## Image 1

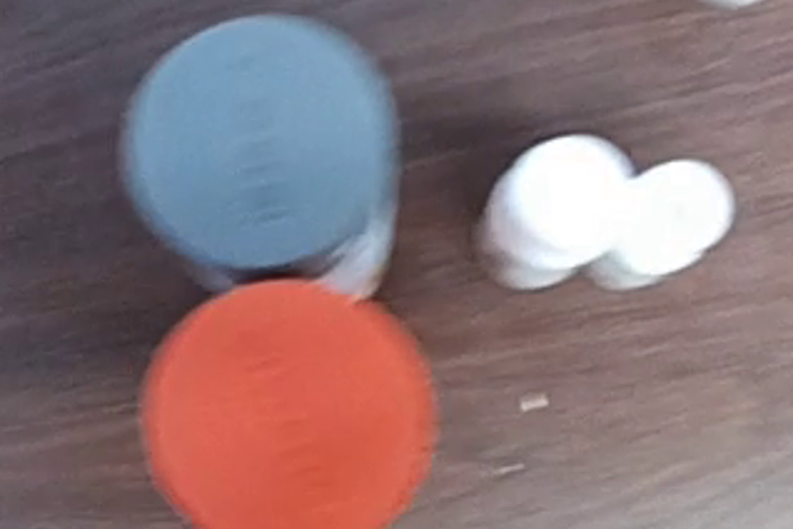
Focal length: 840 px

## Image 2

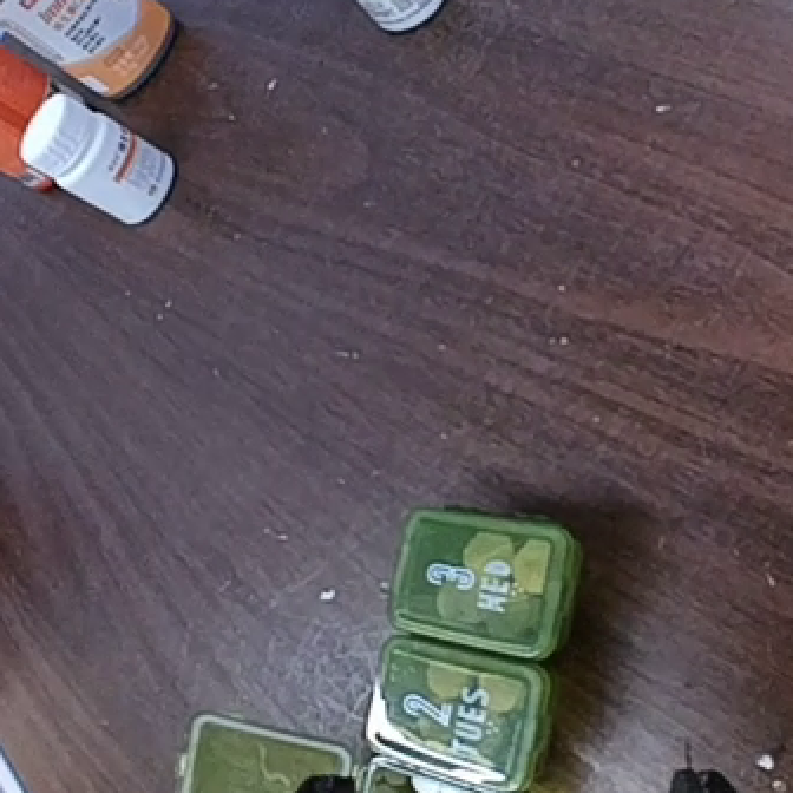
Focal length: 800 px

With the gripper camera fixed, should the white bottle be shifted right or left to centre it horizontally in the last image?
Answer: right
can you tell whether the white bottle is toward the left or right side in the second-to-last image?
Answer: right
